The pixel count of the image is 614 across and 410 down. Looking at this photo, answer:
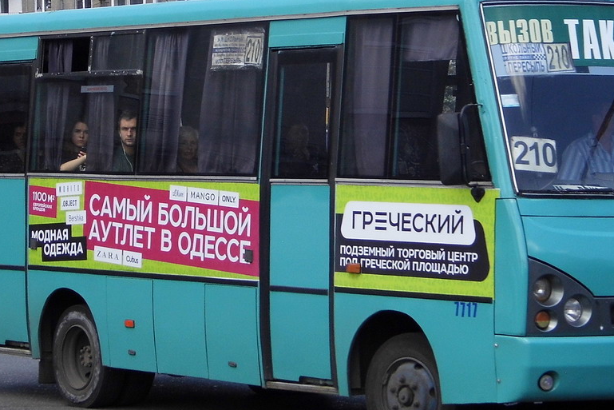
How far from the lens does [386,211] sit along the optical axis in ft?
28.5

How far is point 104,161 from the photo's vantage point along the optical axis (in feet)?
36.5

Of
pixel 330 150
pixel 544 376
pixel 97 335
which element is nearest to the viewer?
pixel 544 376

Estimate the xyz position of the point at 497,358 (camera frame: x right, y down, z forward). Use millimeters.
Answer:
(1029, 826, 7887)

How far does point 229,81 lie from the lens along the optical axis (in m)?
10.0

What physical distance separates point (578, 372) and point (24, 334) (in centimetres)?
551

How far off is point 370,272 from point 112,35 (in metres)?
3.44

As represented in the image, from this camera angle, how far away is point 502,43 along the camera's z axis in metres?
8.26

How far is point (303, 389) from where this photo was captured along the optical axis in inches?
367

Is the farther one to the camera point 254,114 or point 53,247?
point 53,247

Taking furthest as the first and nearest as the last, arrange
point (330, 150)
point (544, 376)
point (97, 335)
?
point (97, 335)
point (330, 150)
point (544, 376)

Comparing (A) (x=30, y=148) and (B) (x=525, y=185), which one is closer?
(B) (x=525, y=185)

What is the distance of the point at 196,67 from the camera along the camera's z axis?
10330 mm

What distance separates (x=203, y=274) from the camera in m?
10.1

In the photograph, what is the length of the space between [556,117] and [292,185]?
1.94 meters

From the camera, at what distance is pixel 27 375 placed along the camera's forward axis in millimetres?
13958

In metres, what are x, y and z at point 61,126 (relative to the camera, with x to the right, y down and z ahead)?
(-1.94, -0.62, 11.63)

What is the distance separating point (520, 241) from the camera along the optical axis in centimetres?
780

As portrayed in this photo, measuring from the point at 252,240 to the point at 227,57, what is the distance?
1.31 meters

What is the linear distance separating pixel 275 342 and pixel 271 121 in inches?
56.8

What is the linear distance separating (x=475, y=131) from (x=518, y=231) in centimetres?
65

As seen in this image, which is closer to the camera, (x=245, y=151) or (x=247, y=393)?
(x=245, y=151)

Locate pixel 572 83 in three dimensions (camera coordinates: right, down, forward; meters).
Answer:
(1.52, -0.69, 8.31)
